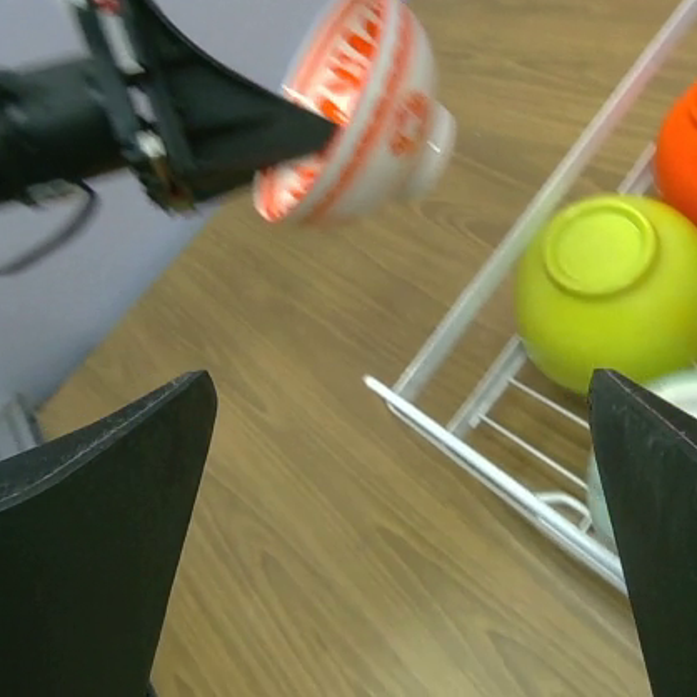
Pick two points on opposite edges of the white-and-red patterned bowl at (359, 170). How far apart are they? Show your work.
Real size ≈ 8.7 cm
Edges: (338, 216), (402, 4)
Size in the image = √((402 − 338)² + (216 − 4)²) = 221 px
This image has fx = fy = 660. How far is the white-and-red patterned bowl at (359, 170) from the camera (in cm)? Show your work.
Distance from the camera = focal length × real size ÷ size in the image = 660 × 8.7 ÷ 221 = 26.0 cm
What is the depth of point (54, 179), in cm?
29.1
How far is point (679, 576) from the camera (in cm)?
9.7
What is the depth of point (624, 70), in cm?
52.5
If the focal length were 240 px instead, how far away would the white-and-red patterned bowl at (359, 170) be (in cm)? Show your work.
Distance from the camera = focal length × real size ÷ size in the image = 240 × 8.7 ÷ 221 = 9.4 cm
